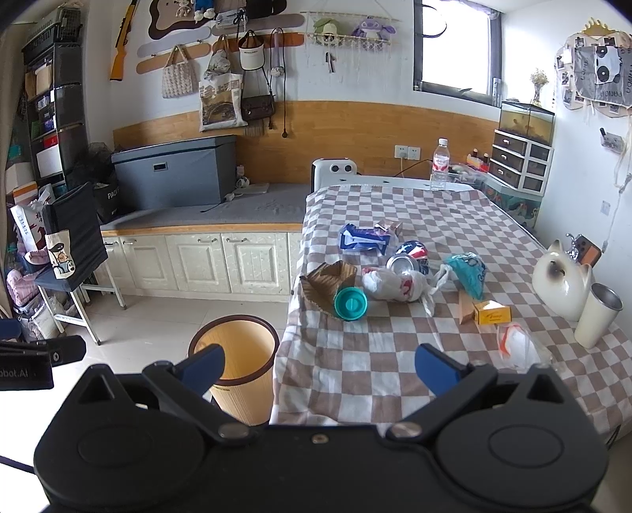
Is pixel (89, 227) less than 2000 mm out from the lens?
yes
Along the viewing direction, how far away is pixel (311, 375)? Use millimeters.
Roughly 357 mm from the viewpoint.
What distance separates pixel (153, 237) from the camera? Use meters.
Looks like 1.419 m.
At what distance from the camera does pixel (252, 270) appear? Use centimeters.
Roughly 153.7 cm from the viewpoint.
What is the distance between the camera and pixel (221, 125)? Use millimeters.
Estimated at 1544 mm.
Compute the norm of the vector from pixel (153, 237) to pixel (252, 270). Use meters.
Looks like 0.600 m.
